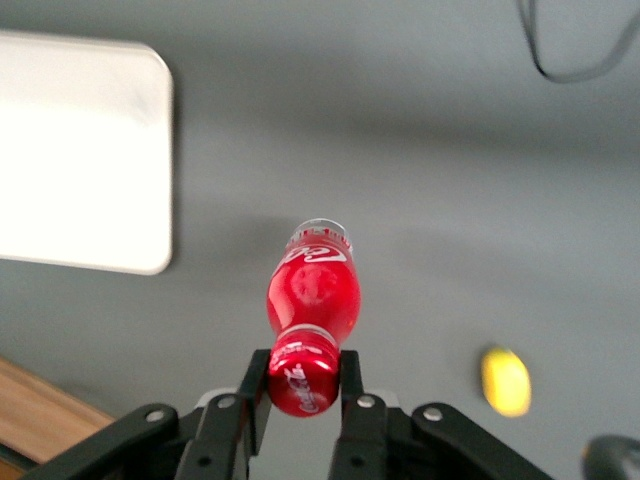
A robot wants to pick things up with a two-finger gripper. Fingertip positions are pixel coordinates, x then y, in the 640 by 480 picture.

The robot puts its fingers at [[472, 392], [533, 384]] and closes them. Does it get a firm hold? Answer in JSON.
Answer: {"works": true}

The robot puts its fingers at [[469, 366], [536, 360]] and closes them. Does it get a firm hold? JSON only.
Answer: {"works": true}

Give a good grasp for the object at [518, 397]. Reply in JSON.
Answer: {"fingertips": [[469, 382], [535, 369]]}

